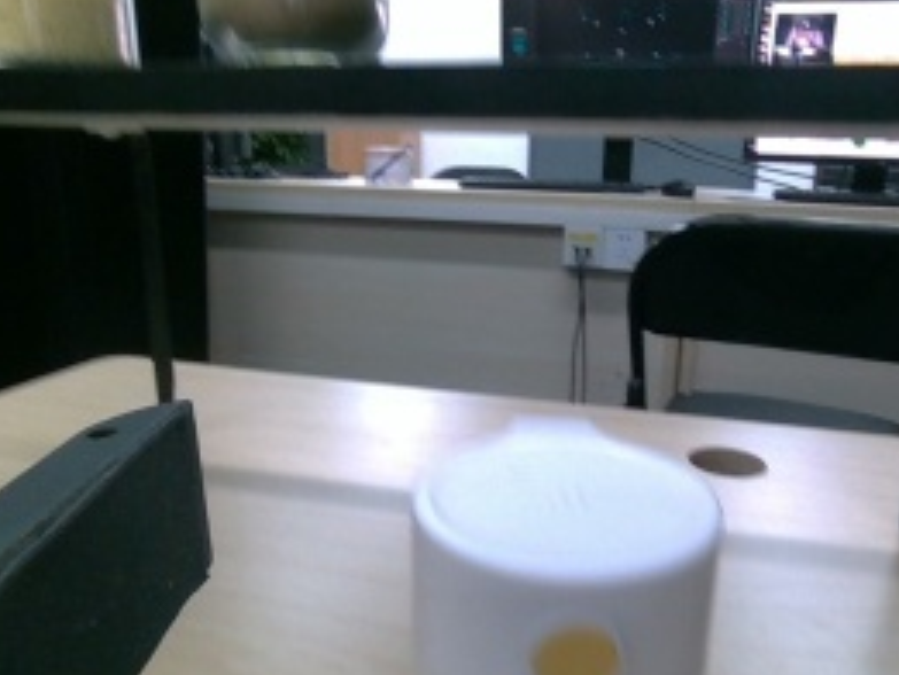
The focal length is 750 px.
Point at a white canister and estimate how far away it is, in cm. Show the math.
Pixel: (566, 521)
Endpoints: (415, 607), (707, 607)
Span in the image = 707 - 415 = 292 px
Physical span ≈ 5.2 cm
Depth = focal length · physical span / span in the image = 750 · 5.2 / 292 = 13.4 cm
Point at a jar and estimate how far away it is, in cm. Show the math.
Pixel: (287, 15)
Endpoints: (201, 15), (387, 15)
Span in the image = 387 - 201 = 186 px
Physical span ≈ 5.6 cm
Depth = focal length · physical span / span in the image = 750 · 5.6 / 186 = 22.6 cm
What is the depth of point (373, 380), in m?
1.789
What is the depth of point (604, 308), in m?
1.613
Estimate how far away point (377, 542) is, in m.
0.382
